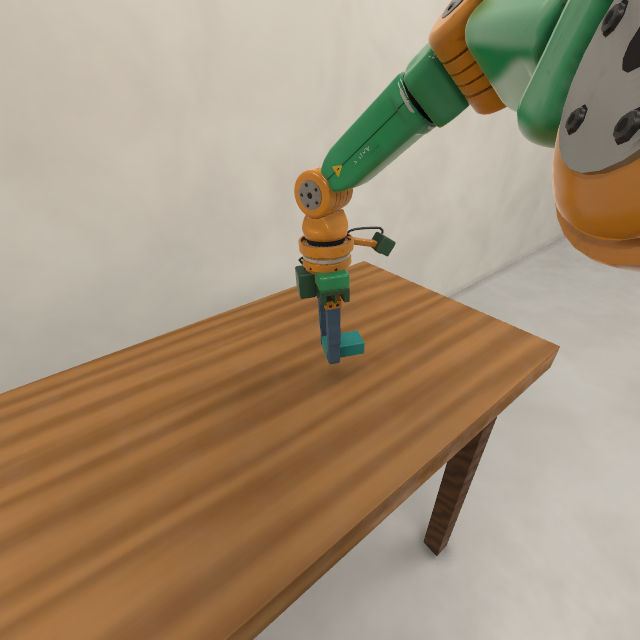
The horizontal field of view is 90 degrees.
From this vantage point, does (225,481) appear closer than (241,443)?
Yes

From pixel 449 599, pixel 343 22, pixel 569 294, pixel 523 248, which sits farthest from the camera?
pixel 523 248

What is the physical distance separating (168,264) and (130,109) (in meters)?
0.415

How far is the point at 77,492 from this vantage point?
14.89 inches

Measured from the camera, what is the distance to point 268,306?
0.716m

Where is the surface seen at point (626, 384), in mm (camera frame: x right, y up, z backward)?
(1422, -299, -1489)

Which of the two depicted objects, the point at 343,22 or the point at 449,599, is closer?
the point at 449,599

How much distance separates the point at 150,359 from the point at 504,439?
1.318m

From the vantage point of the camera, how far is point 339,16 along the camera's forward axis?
1.014 m

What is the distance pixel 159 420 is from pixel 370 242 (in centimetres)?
38.8

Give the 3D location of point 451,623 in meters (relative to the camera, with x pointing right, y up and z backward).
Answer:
(0.343, -0.791, -0.836)

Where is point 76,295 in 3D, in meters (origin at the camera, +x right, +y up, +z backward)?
(-0.693, 0.070, -0.914)

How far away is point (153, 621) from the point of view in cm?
27.9

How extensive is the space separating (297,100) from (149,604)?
123.6 centimetres

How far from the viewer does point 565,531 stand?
3.281 feet

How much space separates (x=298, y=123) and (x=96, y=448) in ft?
3.555

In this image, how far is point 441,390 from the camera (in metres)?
0.486

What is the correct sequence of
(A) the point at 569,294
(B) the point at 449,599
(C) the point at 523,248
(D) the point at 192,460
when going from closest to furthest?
(D) the point at 192,460 < (B) the point at 449,599 < (A) the point at 569,294 < (C) the point at 523,248

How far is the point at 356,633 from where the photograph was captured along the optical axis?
82.8 cm

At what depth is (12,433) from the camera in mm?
454

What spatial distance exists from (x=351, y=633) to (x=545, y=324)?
1.831 meters

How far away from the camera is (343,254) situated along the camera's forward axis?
385 millimetres

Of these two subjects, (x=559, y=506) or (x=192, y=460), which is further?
(x=559, y=506)
